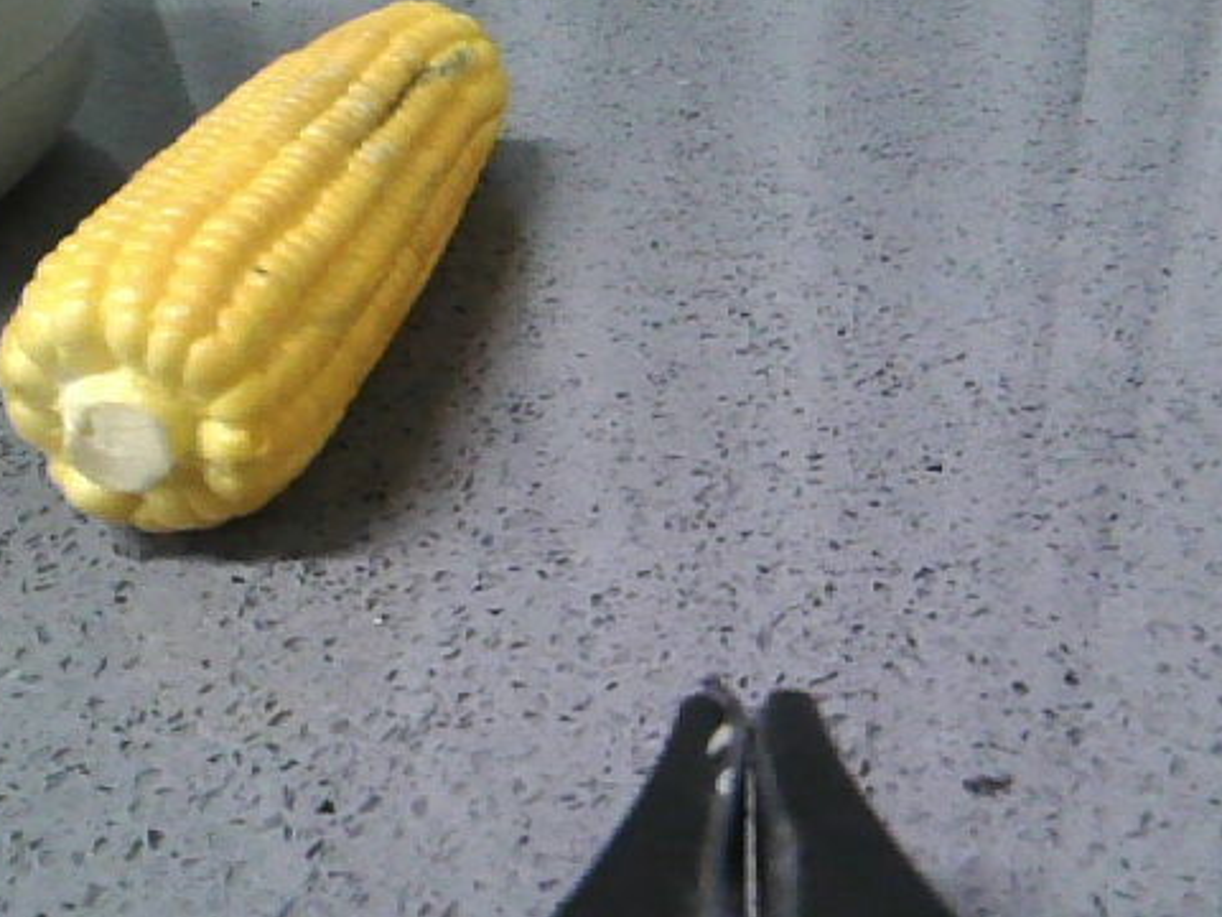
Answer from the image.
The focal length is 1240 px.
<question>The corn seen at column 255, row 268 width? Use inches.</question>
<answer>About 1.9in</answer>
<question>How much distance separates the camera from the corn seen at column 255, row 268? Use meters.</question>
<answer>About 0.185m</answer>
